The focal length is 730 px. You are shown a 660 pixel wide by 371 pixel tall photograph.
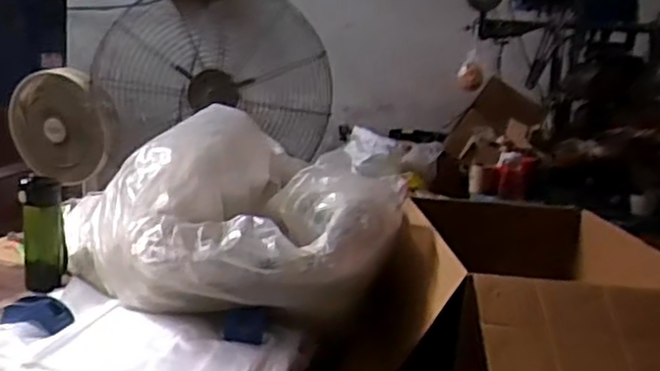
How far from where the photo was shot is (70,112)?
2.145 m

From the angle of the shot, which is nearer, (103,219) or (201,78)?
(103,219)

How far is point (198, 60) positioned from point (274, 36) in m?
0.230

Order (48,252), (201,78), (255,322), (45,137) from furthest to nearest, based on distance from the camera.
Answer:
(45,137) → (201,78) → (48,252) → (255,322)

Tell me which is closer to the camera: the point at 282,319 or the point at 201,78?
the point at 282,319

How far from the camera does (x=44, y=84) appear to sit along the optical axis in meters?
2.147

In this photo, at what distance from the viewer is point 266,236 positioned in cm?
119.9

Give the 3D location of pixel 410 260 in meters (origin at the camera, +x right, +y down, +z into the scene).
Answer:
(0.173, 0.163, 1.577)

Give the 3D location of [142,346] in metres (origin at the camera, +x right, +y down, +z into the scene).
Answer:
(-0.280, 0.241, 1.073)

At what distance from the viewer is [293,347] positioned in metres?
1.172

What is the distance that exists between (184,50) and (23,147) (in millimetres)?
565

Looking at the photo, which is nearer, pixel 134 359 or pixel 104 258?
pixel 134 359

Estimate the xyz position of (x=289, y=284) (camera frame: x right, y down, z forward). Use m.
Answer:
(-0.067, 0.161, 1.184)

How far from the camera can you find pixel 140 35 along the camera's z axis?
2.148 meters

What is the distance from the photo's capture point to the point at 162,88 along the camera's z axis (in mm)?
2142

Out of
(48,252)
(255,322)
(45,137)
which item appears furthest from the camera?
(45,137)

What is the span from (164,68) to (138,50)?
10.2cm

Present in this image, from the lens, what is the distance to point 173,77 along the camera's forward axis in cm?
213.4

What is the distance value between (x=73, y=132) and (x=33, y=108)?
137mm

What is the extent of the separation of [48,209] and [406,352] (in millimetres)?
711

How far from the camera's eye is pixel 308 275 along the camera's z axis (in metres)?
1.182

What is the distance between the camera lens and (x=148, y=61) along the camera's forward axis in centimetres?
215.8

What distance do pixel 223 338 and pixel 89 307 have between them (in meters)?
0.250
